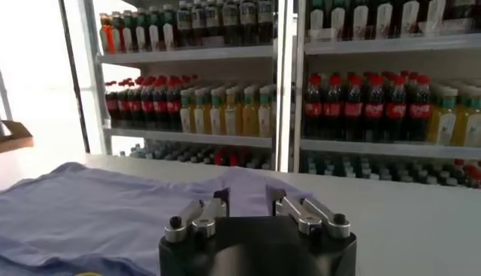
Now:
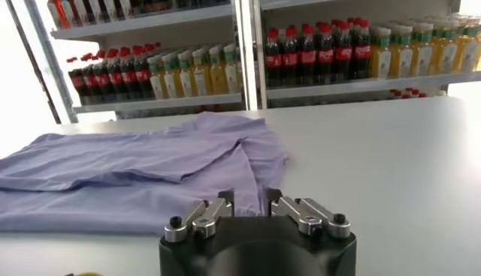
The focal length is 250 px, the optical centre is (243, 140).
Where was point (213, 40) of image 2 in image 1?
[251, 79]
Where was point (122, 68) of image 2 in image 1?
[155, 97]
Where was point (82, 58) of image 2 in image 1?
[120, 83]
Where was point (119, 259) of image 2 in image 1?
out of view
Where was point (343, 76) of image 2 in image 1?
[393, 136]
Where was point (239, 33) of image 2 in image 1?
[278, 75]
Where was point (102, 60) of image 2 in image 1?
[138, 86]
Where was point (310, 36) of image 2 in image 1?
[357, 86]
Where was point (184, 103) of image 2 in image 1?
[211, 140]
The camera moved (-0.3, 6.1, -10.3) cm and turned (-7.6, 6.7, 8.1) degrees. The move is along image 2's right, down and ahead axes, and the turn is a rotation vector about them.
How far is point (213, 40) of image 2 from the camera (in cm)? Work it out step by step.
Match in image 1: (251, 79)
Lens distortion: small
Corrected for the turn = (251, 79) rotated by (7.6, -6.7, -8.1) degrees = (210, 44)
Shift in y = 44 - 40 = 4 px, too small to triangulate
Estimated depth: about 136.4 cm
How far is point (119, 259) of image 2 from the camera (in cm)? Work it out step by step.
Match in image 1: out of view, so can't triangulate
Estimated depth: about 23.8 cm
